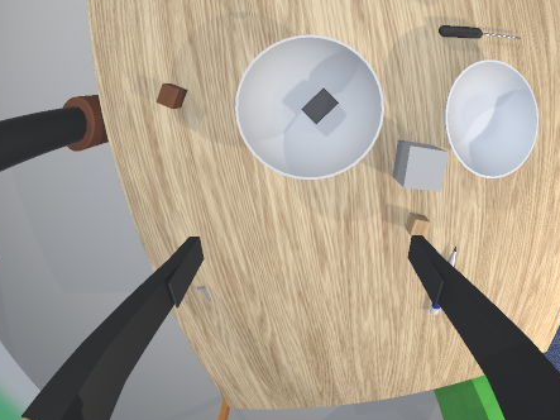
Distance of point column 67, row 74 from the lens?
109.4 centimetres

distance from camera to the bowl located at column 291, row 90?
34.6 centimetres

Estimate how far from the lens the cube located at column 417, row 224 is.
37.1 centimetres

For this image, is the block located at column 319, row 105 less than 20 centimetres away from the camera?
nope

